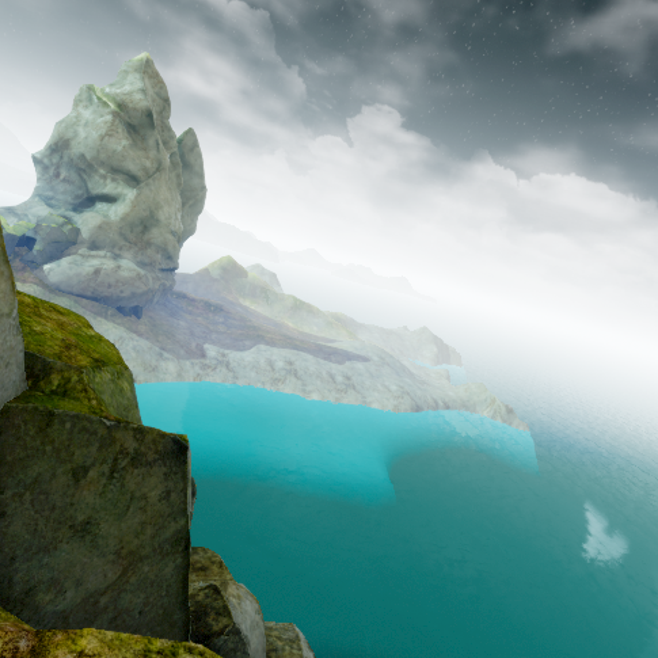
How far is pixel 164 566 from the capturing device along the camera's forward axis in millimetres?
9435

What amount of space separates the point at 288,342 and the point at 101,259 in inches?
922

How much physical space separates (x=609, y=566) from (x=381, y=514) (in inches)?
1124

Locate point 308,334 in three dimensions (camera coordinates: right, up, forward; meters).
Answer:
(-2.95, -0.53, 73.91)

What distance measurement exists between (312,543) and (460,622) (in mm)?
13384

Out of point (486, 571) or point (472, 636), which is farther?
point (486, 571)

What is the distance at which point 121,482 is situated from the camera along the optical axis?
9.03 metres

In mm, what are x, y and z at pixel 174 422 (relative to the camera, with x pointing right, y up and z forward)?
(-12803, -7666, 39197)

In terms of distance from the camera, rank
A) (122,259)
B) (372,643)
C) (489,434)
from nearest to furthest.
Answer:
(372,643) < (122,259) < (489,434)

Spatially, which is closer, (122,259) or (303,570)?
(303,570)

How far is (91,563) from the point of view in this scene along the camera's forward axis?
8.56 metres

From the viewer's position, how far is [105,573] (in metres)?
8.70

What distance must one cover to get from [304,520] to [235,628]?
1081 inches

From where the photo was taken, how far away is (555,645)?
1433 inches

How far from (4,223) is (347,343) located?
43.1m

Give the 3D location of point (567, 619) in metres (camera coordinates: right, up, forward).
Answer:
(21.69, -25.85, 39.72)

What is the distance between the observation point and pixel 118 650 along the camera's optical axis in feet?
20.9

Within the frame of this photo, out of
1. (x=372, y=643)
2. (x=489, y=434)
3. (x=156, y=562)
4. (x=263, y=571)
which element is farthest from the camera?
(x=489, y=434)

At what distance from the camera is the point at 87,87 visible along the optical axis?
168 feet

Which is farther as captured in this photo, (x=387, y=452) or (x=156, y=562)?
(x=387, y=452)

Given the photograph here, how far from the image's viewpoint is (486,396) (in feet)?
208

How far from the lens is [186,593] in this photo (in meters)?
9.69

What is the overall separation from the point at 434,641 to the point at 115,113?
60.7 metres
